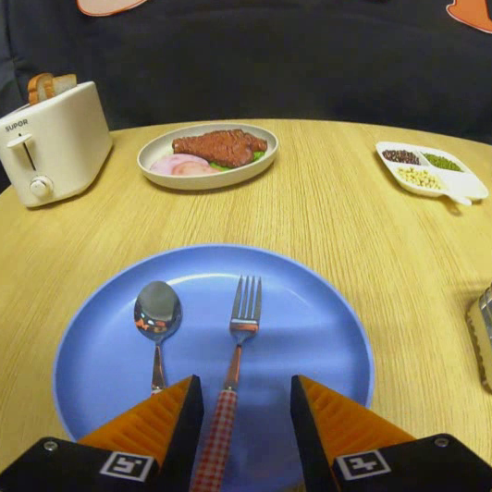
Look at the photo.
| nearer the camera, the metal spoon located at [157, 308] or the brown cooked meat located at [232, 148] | The metal spoon |
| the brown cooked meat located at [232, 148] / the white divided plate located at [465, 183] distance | 34 centimetres |
